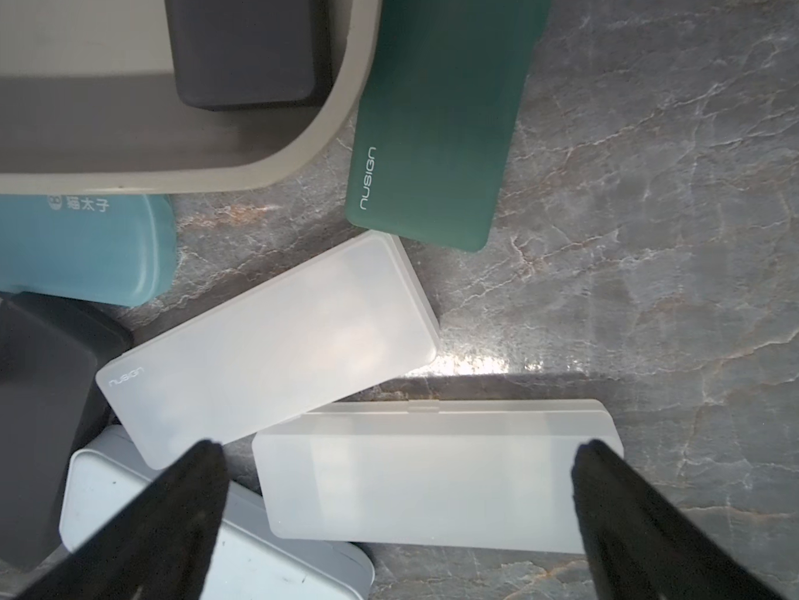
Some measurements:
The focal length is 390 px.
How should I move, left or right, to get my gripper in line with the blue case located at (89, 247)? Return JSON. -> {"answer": "left"}
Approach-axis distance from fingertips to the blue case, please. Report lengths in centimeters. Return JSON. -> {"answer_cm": 12.9}
